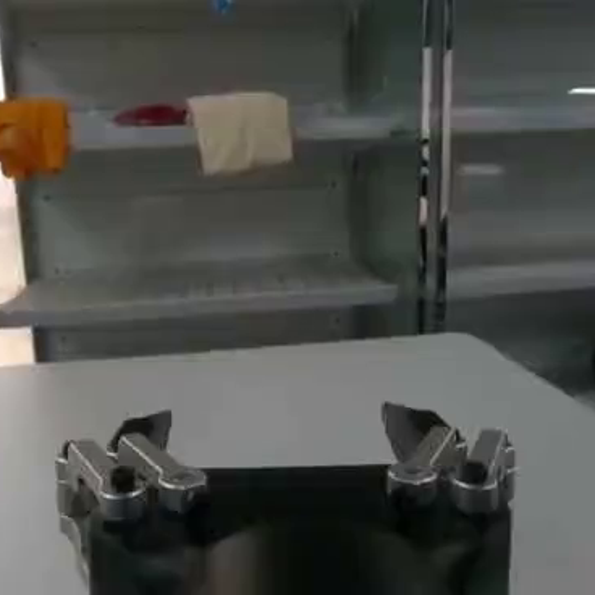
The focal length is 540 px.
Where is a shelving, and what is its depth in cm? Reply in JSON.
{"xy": [317, 282], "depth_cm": 127.2}
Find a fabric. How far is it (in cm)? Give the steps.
Pixel: (241, 120)
Edges: (198, 136), (289, 127)
Apparent size = √((289 - 198)² + (136 - 127)²) = 91 px
True size ≈ 19.1 cm
Depth = focal length × true size / apparent size = 540 × 19.1 / 91 = 113.3 cm
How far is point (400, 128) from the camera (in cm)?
114.0
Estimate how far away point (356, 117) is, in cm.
115.2
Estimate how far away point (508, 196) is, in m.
1.572
